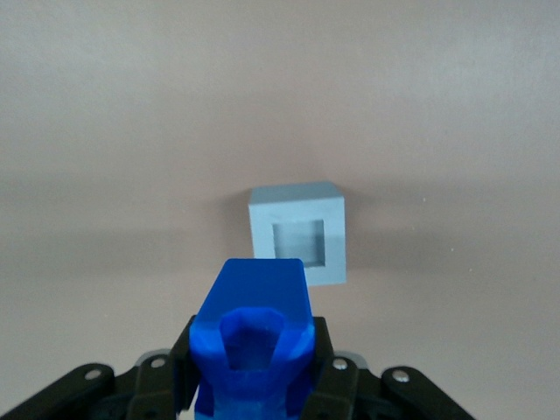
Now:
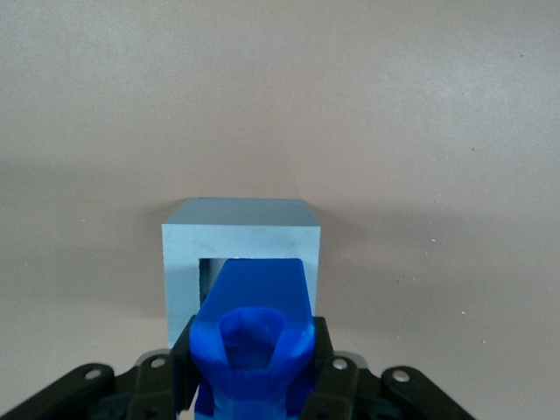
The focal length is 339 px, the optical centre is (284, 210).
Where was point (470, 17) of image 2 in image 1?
[436, 40]
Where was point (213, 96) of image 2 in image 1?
[262, 118]
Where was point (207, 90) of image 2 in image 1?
[259, 114]
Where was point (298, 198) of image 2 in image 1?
[327, 180]
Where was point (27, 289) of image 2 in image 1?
[150, 260]
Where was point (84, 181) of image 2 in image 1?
[182, 184]
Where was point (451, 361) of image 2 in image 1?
[450, 288]
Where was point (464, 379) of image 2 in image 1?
[461, 301]
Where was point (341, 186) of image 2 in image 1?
[356, 169]
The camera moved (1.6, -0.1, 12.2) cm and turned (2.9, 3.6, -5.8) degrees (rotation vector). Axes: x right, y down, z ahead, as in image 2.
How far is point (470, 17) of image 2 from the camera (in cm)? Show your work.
Match in image 1: (436, 40)
Lens distortion: small
Corrected for the turn = (436, 40) rotated by (-2.9, -3.6, 5.8) degrees = (423, 79)
Parallax in y = 79 - 17 = 62 px
Pixels from centre = 79 - 210 = -131 px
Depth = (focal length × move down - pixels from centre × move ahead) / parallax = (339 × (-0.1) - (-131) × 12.2) / 62 = (-33.9 - (-1598.2)) / 62 = 1564.3 / 62 = 25.2 cm
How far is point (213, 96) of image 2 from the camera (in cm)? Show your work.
Match in image 1: (262, 118)
Lens distortion: small
Corrected for the turn = (262, 118) rotated by (-2.9, -3.6, 5.8) degrees = (249, 133)
Parallax in y = 133 - 96 = 37 px
Pixels from centre = 133 - 210 = -77 px
Depth = (focal length × move down - pixels from centre × move ahead) / parallax = (339 × (-0.1) - (-77) × 12.2) / 37 = (-33.9 - (-939.4)) / 37 = 905.5 / 37 = 24.5 cm
